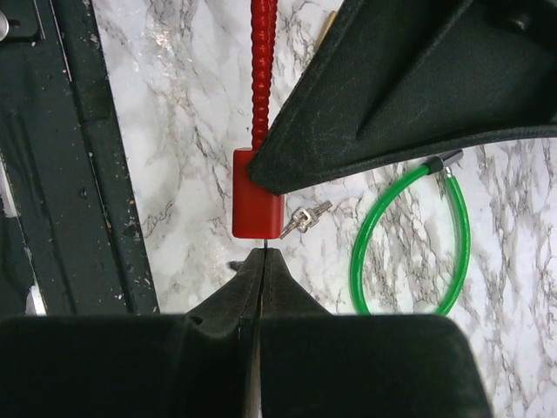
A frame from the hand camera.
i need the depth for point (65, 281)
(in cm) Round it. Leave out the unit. 29
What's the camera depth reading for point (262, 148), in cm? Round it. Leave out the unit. 11
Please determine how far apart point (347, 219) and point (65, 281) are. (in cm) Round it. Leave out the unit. 29
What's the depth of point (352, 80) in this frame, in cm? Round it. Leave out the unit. 10
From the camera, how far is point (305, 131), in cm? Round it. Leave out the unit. 10
